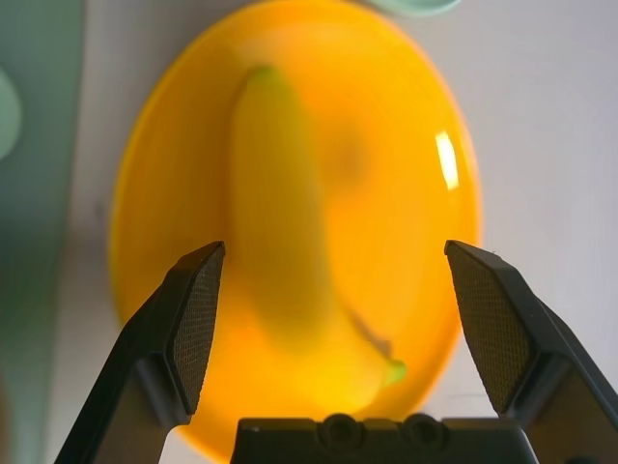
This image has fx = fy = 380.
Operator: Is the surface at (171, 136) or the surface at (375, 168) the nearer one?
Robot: The surface at (171, 136).
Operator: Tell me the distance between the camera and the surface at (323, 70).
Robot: 164 mm.
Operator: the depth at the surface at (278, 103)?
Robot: 146 mm.
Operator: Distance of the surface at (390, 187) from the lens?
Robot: 195 mm.
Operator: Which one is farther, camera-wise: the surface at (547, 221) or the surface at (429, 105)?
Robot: The surface at (547, 221).
